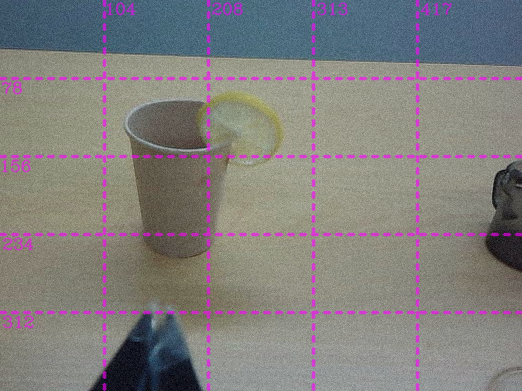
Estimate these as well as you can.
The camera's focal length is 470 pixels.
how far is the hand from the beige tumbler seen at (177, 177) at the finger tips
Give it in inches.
7.5 in
